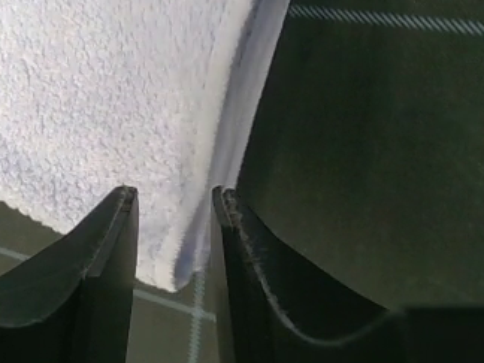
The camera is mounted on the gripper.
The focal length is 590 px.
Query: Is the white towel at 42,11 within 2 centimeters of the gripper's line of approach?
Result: No.
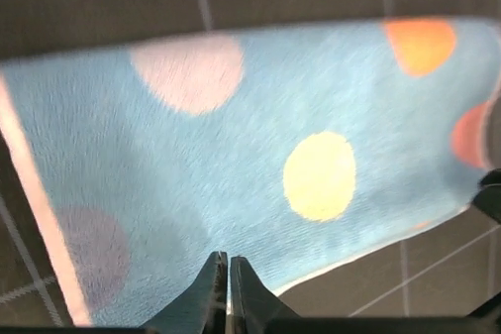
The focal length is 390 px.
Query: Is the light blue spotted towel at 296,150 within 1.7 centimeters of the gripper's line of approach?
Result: No.
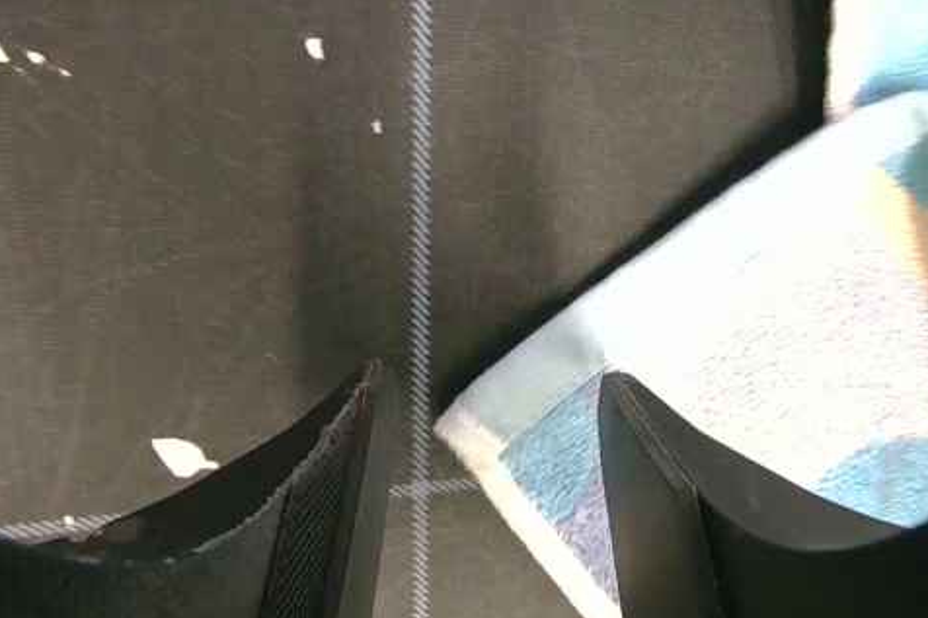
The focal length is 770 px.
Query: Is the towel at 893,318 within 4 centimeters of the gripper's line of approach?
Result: No.
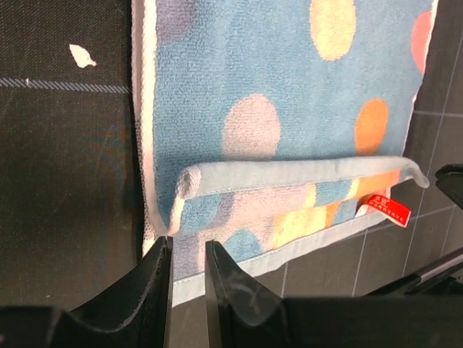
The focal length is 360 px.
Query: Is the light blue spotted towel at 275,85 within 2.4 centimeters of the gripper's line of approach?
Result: No.
